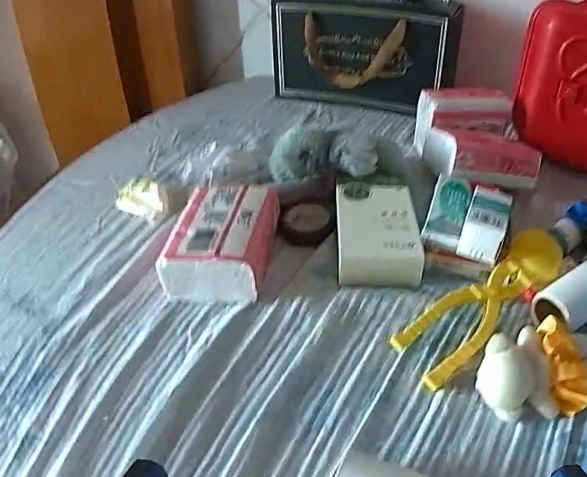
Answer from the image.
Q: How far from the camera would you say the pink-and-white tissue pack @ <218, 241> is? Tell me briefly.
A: The camera is 396 mm from the pink-and-white tissue pack @ <218, 241>.
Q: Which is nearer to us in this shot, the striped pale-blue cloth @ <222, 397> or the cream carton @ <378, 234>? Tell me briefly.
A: The striped pale-blue cloth sits closer.
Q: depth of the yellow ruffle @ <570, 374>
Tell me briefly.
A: I'd say 279 mm.
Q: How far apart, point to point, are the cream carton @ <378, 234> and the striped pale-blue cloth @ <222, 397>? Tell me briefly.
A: My estimate is 198 mm.
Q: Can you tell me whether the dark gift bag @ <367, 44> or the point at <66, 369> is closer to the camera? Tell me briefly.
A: The nearer one is the point at <66, 369>.
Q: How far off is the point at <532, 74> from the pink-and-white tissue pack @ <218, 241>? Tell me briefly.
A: Estimated: 443 mm.
